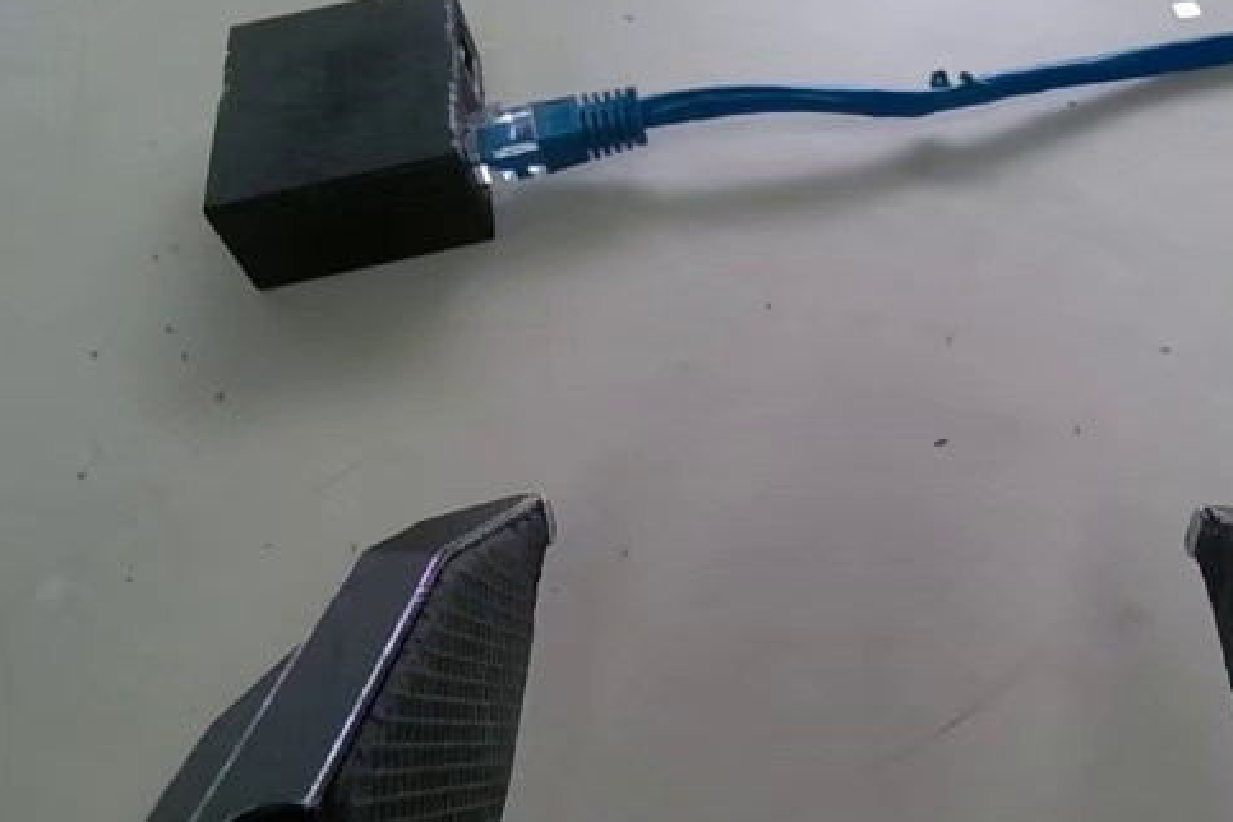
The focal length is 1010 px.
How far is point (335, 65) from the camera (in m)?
0.17
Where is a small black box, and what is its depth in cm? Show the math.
Pixel: (343, 169)
Edges: (211, 165), (471, 111)
Size in pixels = √((471 - 211)² + (165 - 111)²) = 266 px
Actual size ≈ 4.3 cm
Distance from the camera = focal length × actual size / size in pixels = 1010 × 4.3 / 266 = 16.3 cm
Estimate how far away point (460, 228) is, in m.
0.17
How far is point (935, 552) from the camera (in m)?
0.13
